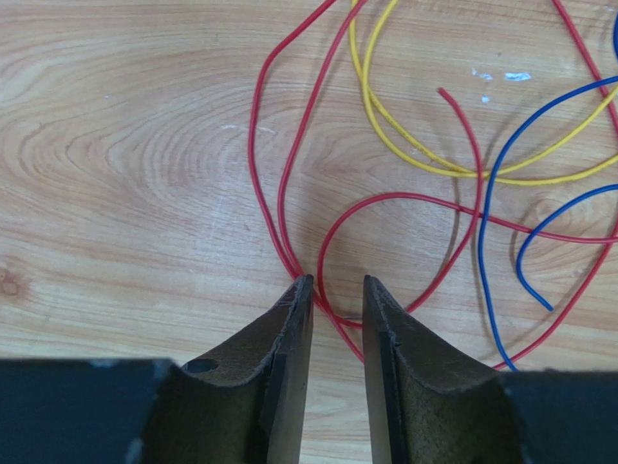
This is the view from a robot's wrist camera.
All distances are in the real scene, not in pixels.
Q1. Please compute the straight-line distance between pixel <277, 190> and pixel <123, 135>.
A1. approximately 5.6 centimeters

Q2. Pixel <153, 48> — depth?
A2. approximately 14.4 centimeters

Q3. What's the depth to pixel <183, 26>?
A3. approximately 14.3 centimeters

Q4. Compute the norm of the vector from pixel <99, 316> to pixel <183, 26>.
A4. approximately 10.8 centimeters

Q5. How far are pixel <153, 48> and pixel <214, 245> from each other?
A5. approximately 7.0 centimeters

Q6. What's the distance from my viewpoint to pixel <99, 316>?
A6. approximately 16.0 centimeters

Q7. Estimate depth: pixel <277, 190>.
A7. approximately 15.0 centimeters

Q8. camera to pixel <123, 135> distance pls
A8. approximately 14.9 centimeters

